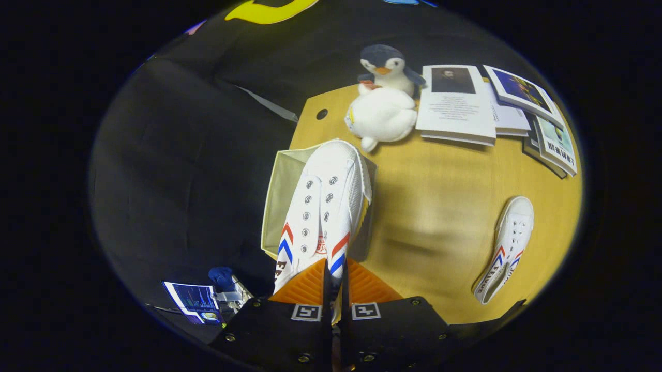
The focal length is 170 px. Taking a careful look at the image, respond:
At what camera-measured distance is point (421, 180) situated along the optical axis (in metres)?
0.349

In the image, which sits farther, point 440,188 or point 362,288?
point 440,188

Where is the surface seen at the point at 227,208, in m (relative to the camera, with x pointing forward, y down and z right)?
(0.887, 0.111, -0.663)

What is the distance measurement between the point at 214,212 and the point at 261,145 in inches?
22.18

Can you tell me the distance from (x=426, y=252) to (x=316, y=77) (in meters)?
0.834

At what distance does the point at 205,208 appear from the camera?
776 mm

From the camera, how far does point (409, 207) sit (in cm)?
35.5

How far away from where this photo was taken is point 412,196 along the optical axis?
35.6 centimetres

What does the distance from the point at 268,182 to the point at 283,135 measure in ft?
1.223

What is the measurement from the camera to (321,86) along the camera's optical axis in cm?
64.8

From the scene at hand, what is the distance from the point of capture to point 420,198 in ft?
1.127

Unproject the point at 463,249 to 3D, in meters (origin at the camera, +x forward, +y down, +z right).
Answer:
(0.256, 0.135, 0.262)

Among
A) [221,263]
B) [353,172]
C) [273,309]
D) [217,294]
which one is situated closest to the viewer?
[273,309]

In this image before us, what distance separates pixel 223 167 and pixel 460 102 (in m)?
1.100

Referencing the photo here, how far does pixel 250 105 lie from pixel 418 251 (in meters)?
1.164

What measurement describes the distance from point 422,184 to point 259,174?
3.140 ft

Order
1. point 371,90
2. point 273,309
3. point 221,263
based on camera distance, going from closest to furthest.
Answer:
point 273,309 < point 371,90 < point 221,263

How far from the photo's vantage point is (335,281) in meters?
0.113

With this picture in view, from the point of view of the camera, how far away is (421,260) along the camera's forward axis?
0.306 m

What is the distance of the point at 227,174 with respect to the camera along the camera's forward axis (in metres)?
0.860

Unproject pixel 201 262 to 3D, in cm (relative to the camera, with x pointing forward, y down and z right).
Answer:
(75.2, 52.7, -88.2)

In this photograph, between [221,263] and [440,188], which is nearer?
[440,188]

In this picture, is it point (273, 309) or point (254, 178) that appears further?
point (254, 178)
